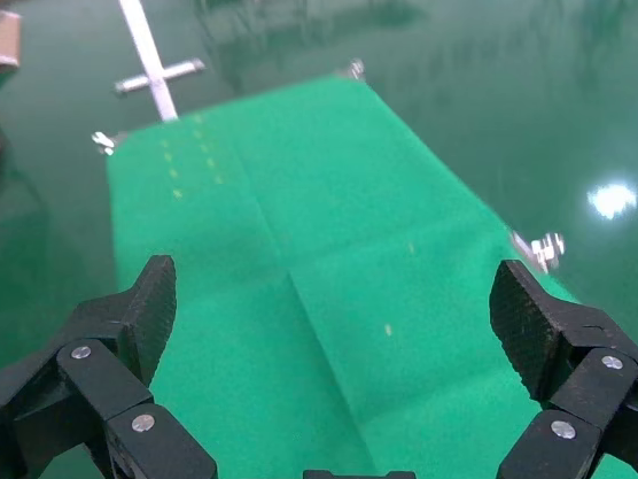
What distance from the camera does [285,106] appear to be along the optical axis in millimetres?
1145

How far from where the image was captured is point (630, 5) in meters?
2.722

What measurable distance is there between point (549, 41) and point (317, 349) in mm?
2540

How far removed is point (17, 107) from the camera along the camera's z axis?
2805mm

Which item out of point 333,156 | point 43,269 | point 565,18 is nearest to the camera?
point 333,156

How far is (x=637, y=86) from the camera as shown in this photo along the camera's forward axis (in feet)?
7.391

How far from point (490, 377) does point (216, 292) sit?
42.4cm

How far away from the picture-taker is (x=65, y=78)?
2.958 meters

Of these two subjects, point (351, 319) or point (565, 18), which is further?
point (565, 18)

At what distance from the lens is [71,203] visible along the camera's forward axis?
2.075 meters

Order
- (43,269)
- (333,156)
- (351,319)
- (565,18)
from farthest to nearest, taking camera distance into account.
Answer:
(565,18), (43,269), (333,156), (351,319)

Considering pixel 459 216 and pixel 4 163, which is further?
pixel 4 163

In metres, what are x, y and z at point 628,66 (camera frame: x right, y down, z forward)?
(1.441, -0.810, 2.365)

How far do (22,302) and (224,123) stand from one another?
3.655 ft

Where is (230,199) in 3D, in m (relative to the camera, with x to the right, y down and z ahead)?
(-0.170, -0.077, 0.951)

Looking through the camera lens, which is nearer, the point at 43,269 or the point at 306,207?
the point at 306,207

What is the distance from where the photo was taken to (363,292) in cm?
74.4

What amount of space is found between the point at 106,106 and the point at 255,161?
197.2 centimetres

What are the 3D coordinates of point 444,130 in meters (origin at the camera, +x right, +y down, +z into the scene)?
(0.561, -0.489, 2.265)

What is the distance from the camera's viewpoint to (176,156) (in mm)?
1084

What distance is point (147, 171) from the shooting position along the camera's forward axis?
1068 mm

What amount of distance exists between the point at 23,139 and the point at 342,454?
2.600 metres

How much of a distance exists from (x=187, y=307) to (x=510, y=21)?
107.83 inches
